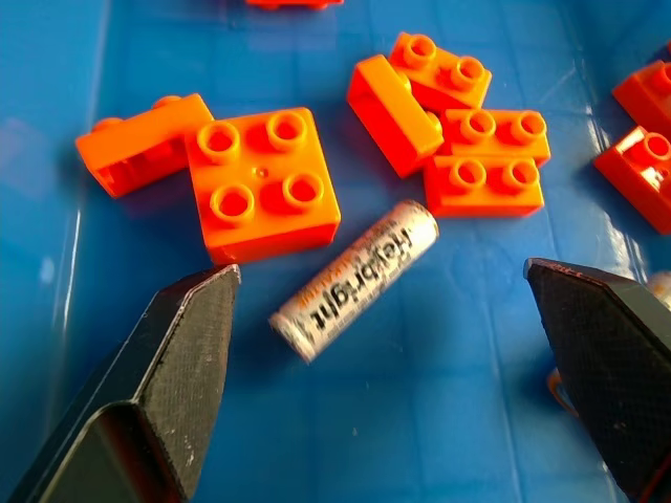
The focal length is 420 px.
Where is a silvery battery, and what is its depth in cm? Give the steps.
Location: (358, 277)
Opposite edges: (287, 342), (426, 209)
Apparent span = √((426 - 287)² + (342 - 209)²) = 192 px
Actual span ≈ 4.8 cm
Depth = focal length × actual span / apparent span = 420 × 4.8 / 192 = 10.5 cm
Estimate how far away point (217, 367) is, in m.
0.083
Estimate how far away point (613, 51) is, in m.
0.157
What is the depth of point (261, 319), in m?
0.102
